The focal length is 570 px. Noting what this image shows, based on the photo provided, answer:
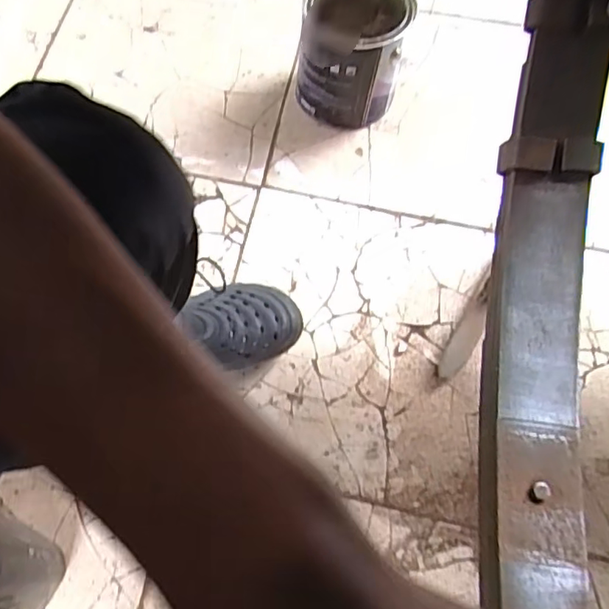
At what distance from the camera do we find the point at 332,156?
2.874 feet

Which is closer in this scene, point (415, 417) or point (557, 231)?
point (557, 231)

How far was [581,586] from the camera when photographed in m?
0.424

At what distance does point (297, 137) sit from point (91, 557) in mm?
642

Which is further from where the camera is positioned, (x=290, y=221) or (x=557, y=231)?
(x=290, y=221)

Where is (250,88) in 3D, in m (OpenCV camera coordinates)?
(-0.089, -0.341, 0.917)

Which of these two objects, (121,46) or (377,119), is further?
(121,46)

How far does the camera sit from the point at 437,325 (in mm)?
775

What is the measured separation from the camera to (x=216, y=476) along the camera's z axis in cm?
15.1

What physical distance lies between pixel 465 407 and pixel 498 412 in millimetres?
270

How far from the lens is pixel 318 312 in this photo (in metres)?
0.775

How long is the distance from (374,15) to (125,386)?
796 millimetres

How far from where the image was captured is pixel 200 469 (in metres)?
0.152

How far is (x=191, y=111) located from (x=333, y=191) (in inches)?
10.52

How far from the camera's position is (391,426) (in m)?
0.719

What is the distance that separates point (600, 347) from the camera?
76.8cm

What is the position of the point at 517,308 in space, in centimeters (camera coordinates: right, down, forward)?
(16.8, 0.4, 48.4)

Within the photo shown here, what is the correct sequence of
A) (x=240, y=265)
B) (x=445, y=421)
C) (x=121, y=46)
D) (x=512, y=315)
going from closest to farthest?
(x=512, y=315) → (x=445, y=421) → (x=240, y=265) → (x=121, y=46)

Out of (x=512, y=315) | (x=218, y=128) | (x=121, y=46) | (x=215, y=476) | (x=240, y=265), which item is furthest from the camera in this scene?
(x=121, y=46)

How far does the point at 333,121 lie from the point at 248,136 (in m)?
0.128

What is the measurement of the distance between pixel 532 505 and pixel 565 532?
28mm

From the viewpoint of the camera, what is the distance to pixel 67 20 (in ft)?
3.305

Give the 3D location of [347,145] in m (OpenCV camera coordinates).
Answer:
(0.059, -0.236, 0.877)
